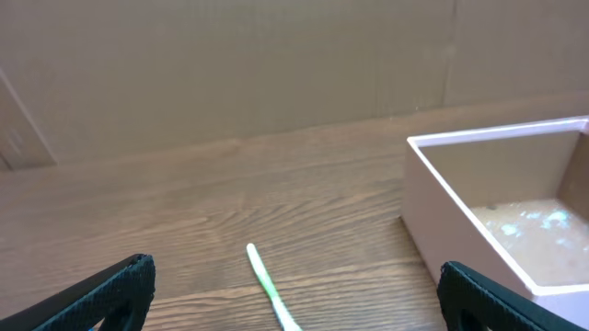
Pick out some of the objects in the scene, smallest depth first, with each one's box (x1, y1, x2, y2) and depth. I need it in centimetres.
1. white green stick: [247, 243, 302, 331]; 25.5 cm
2. white box: [402, 117, 589, 328]; 35.1 cm

